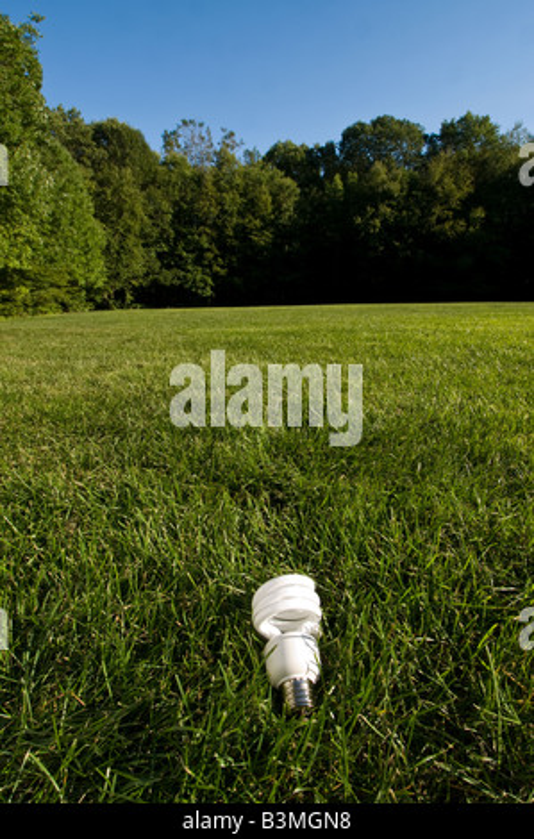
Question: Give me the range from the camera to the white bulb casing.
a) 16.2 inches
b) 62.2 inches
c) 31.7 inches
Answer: a

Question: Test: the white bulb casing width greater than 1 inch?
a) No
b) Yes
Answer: b

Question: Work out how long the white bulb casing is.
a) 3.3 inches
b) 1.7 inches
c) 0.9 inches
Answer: a

